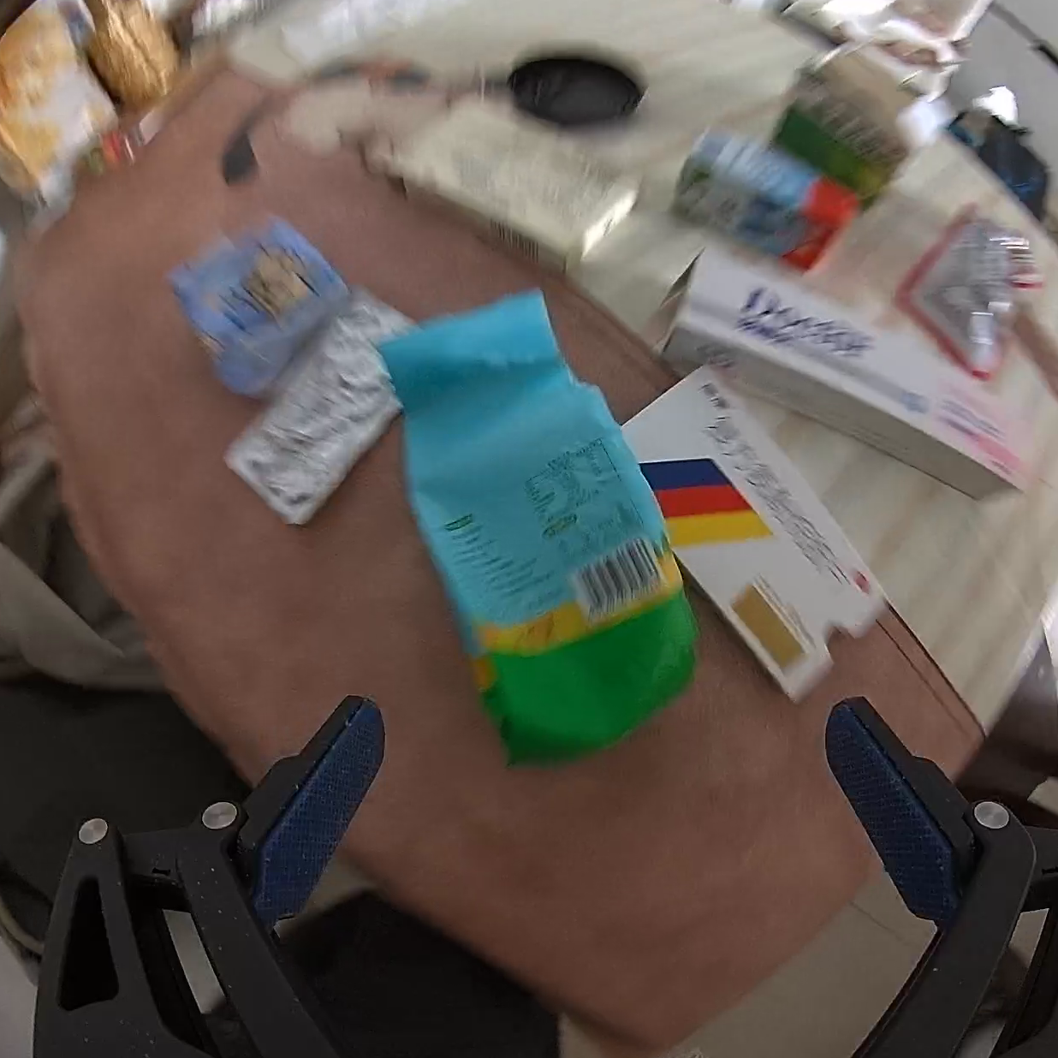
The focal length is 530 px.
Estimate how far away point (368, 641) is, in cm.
22.0
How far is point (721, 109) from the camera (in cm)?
26.6
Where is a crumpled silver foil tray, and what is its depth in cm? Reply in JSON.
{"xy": [318, 414], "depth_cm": 22.6}
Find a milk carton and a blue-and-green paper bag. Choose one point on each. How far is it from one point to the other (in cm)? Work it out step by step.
Milk carton: pixel (763, 192), depth ≈ 20.1 cm
Blue-and-green paper bag: pixel (541, 534), depth ≈ 19.4 cm
Difference across the image ≈ 19.2 cm
Depth difference = 20.1 - 19.4 = 0.7 cm
Straight-line distance = sqrt(difference across the image^2 + depth difference^2) = sqrt(19.2^2 + 0.7^2) = 19.2 cm
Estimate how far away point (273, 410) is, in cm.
22.7
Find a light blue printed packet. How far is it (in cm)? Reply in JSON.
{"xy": [258, 303], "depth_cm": 21.3}
